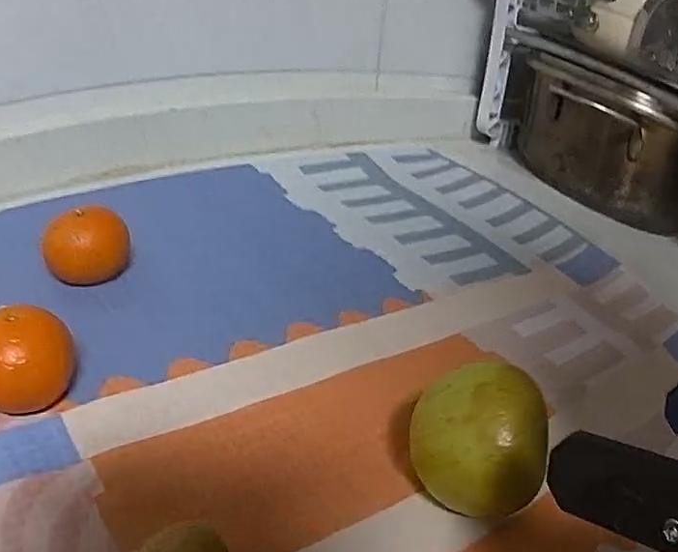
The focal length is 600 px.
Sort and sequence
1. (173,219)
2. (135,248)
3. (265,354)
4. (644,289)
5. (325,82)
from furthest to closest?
(325,82)
(644,289)
(173,219)
(135,248)
(265,354)

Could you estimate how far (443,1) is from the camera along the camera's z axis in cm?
51.6

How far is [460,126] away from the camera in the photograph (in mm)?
580

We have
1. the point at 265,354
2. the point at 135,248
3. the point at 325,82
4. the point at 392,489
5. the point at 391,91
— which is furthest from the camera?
the point at 391,91

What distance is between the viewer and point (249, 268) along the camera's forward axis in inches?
11.63

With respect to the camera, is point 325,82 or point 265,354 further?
point 325,82

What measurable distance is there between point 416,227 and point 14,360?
26.0cm

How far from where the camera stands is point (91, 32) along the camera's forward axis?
341 mm

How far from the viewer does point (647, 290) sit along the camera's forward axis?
0.36 metres

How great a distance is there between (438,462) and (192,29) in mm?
337

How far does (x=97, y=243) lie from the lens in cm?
25.2

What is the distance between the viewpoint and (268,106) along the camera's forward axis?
43.8 cm

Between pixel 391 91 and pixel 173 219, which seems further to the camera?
pixel 391 91

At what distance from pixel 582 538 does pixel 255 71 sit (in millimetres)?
376

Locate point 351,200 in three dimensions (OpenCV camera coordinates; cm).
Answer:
(0.9, -4.9, 39.1)

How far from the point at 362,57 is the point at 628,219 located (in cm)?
26.4

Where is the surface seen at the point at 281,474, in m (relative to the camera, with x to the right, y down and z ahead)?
(-0.018, 0.064, 0.187)

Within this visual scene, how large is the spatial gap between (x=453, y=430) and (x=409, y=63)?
16.97 inches

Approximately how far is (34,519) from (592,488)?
155mm

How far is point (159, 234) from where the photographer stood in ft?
1.02

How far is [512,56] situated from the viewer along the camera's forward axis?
0.53 metres

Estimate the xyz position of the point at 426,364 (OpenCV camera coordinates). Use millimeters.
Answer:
(38, 36, 254)

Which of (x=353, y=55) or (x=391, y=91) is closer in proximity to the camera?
(x=353, y=55)
